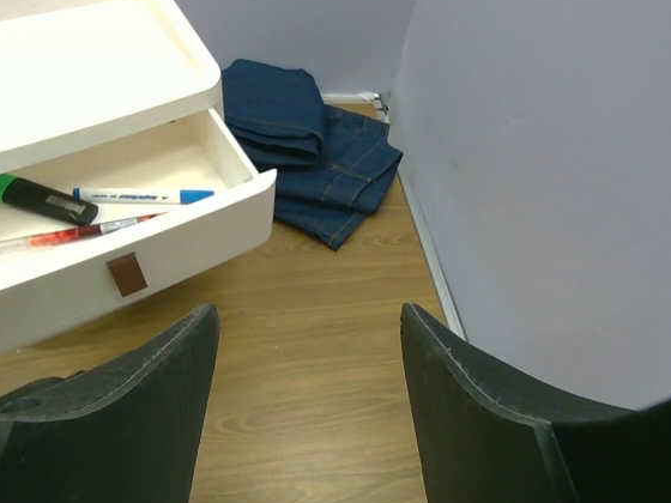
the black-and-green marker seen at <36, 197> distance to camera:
39 cm
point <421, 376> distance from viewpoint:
12 cm
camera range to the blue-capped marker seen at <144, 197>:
42 cm
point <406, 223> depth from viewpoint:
67 cm
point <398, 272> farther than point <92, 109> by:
24 cm
